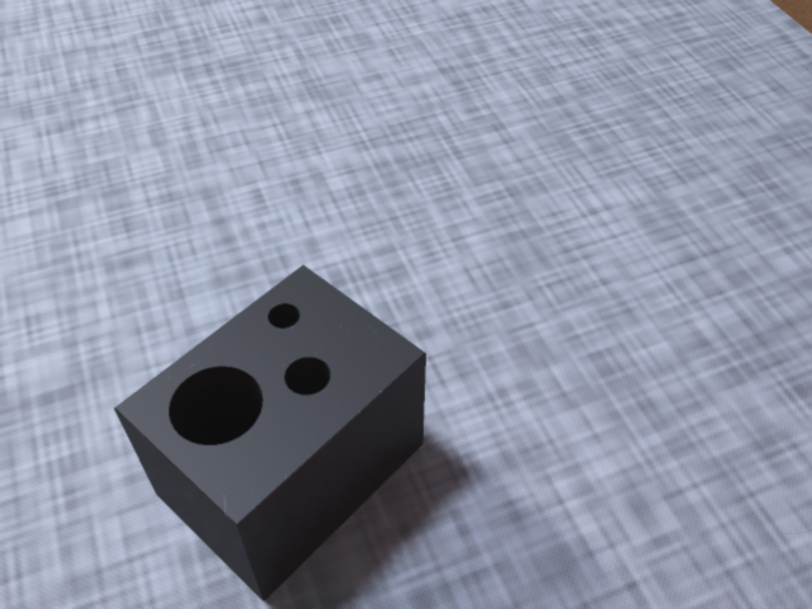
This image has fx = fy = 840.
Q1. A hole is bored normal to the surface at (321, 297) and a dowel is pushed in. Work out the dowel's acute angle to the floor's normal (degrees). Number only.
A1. 0

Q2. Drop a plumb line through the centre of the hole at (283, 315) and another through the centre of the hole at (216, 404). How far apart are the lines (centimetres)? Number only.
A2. 4.5

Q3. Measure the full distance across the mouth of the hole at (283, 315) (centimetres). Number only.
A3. 1.2

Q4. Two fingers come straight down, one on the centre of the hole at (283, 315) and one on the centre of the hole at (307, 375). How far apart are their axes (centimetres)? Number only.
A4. 3.0

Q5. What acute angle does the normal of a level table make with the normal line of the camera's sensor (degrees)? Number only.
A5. 39

